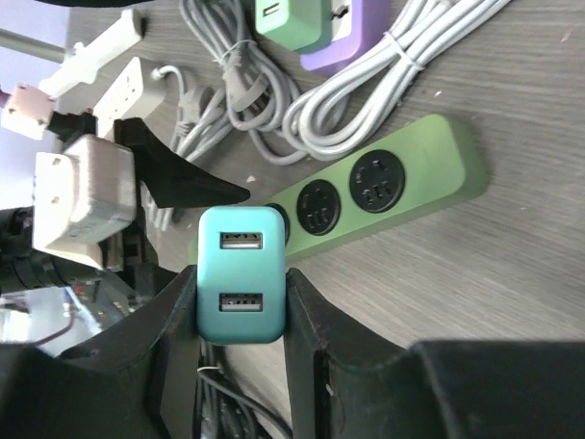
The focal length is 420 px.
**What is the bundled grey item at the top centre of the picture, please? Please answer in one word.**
Cable

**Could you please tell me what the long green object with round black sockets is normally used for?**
Powering several electrical devices

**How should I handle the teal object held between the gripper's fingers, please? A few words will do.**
Grip its sides gently, avoiding the ports

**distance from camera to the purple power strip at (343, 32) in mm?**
260

